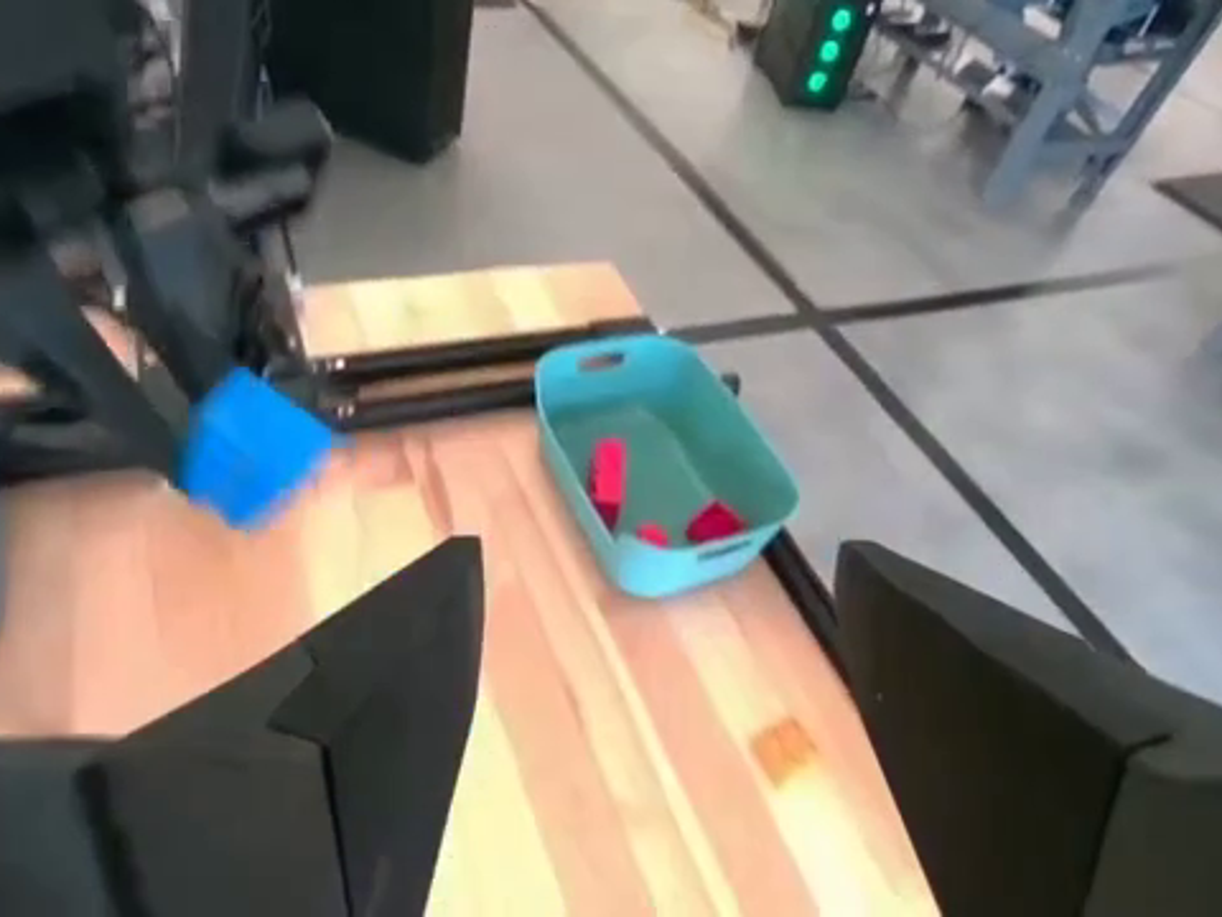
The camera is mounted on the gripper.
Centered and lined up on top of the blue block at (255,449), would the teal bin at (622,385) extend past both ends of it? Yes.
Is a rightward sweep from the image centre the one that risks meeting the blue block at (255,449)? No.
Two claims: the blue block at (255,449) is to the left of the red block at (607,482), or the blue block at (255,449) is to the right of the red block at (607,482), from the camera's view. Which direction appears in the false claim: right or left? Right.
If the two objects were actually the same size, which would look smaller in the image, the blue block at (255,449) or the red block at (607,482)? The red block.
